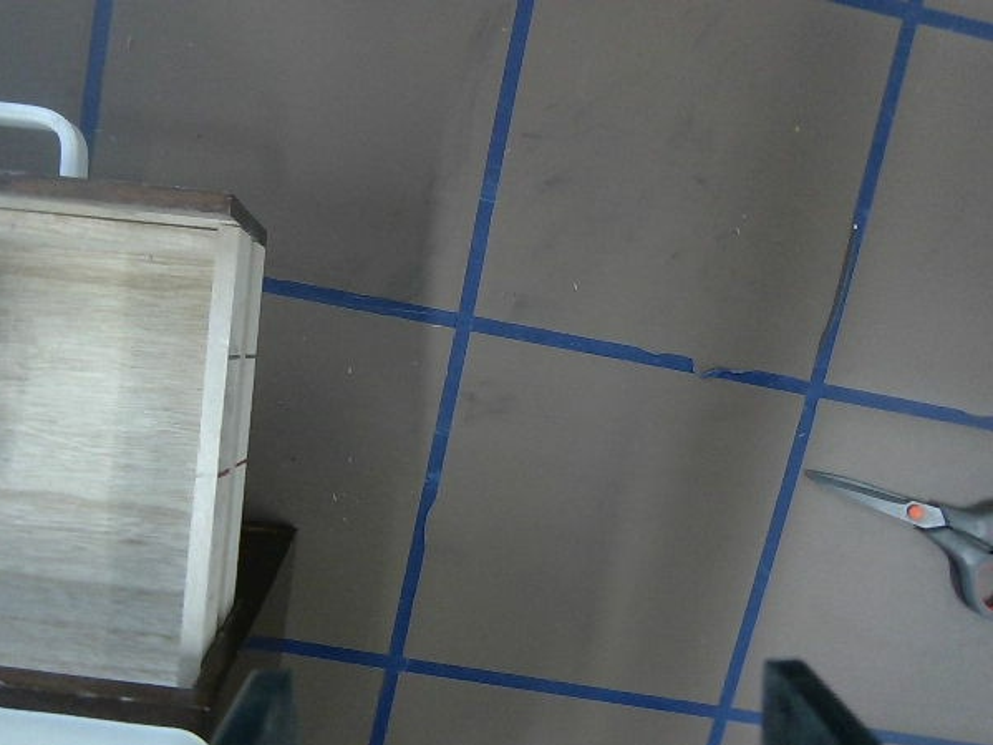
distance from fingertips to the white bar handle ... 32.8 cm
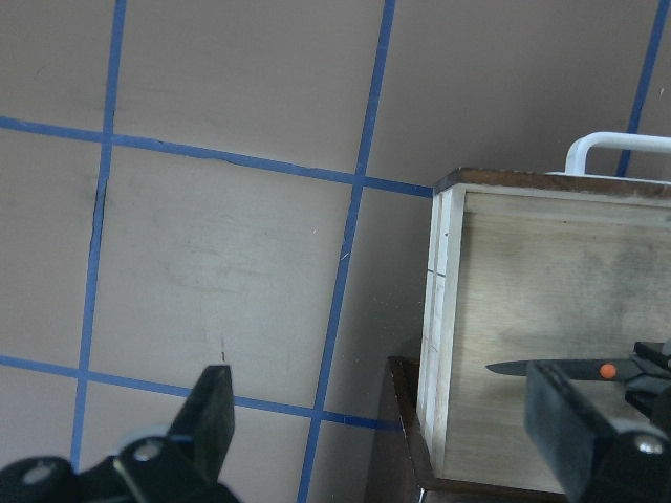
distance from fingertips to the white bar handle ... 29.1 cm
